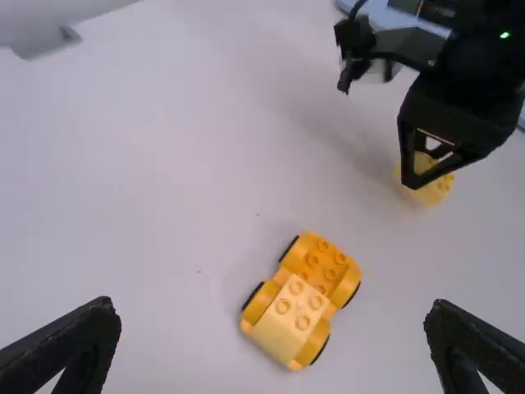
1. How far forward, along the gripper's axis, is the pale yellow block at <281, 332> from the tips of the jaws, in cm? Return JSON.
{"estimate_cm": 7.7}
